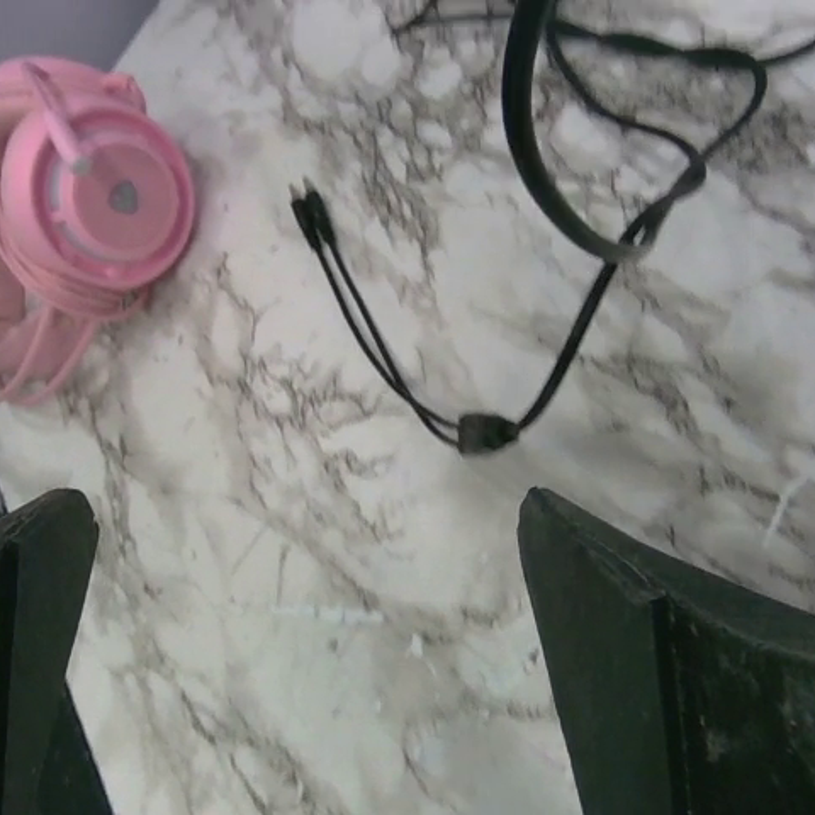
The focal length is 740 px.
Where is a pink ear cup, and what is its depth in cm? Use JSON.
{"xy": [82, 228], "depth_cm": 37.8}
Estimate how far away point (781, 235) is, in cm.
24.7
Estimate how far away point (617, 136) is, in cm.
29.2
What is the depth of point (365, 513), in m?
0.313
